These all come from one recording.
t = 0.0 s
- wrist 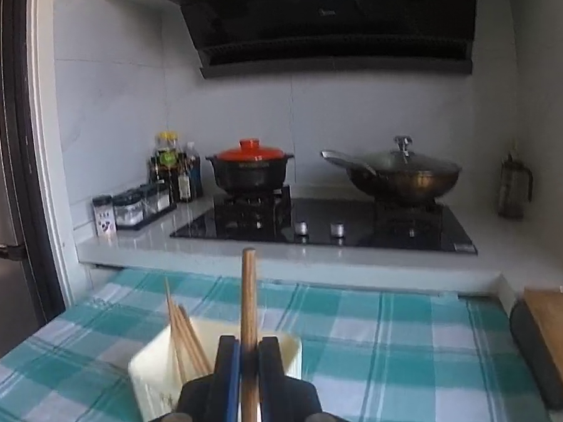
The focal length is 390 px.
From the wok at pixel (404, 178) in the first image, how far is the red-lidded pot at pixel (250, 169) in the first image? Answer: ~40 centimeters.
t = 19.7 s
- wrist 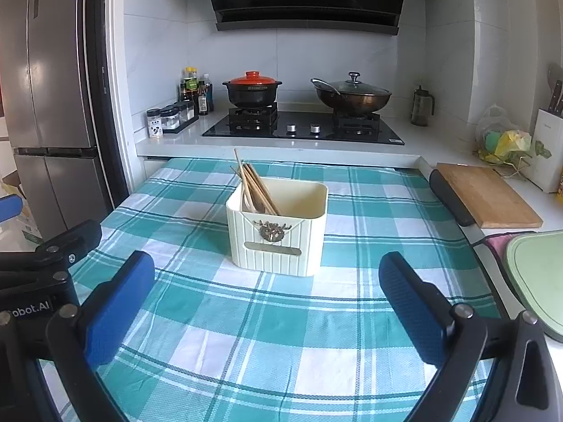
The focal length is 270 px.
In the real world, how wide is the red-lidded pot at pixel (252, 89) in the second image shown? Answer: ~20 centimeters.
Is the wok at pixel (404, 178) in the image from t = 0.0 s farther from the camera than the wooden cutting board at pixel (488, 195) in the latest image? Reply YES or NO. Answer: YES.
